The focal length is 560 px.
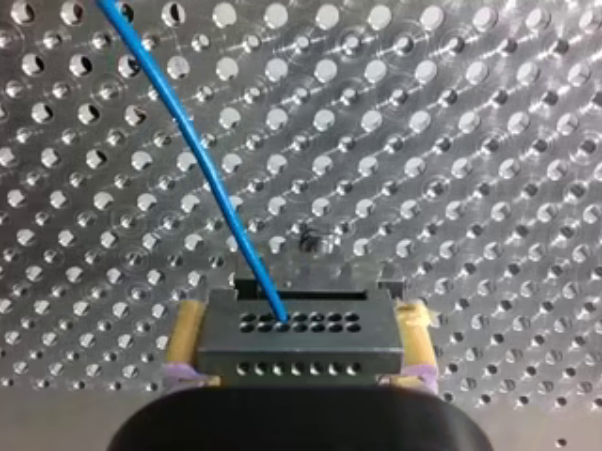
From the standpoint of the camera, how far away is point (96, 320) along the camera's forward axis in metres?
0.287

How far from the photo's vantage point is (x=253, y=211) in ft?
0.843

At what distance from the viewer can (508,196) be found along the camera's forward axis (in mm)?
250

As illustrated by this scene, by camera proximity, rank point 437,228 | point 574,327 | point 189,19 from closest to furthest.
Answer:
point 189,19 < point 437,228 < point 574,327

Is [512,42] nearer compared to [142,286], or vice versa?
[512,42]

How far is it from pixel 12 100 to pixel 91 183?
0.046 m

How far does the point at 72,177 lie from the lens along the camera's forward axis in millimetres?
253

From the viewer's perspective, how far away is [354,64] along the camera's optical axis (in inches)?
8.96

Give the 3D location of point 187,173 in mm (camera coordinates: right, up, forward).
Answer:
(-50, 23, 250)

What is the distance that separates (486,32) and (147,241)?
0.563 feet

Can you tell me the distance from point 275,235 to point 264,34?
0.088m

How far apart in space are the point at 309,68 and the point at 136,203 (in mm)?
99

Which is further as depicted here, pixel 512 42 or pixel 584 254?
pixel 584 254

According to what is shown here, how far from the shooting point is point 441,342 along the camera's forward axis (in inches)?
11.24

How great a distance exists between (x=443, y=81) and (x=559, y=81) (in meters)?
0.046

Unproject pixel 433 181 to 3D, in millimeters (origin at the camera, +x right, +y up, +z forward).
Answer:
(58, 19, 249)

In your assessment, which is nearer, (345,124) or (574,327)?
(345,124)

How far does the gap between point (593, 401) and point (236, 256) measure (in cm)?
20.3

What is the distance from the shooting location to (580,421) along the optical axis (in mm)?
306

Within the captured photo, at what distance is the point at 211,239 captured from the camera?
0.264 m

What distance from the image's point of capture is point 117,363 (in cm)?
29.8

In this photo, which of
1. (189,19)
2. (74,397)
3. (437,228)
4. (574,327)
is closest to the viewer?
(189,19)

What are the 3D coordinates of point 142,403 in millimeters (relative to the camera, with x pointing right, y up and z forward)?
(-88, -98, 310)
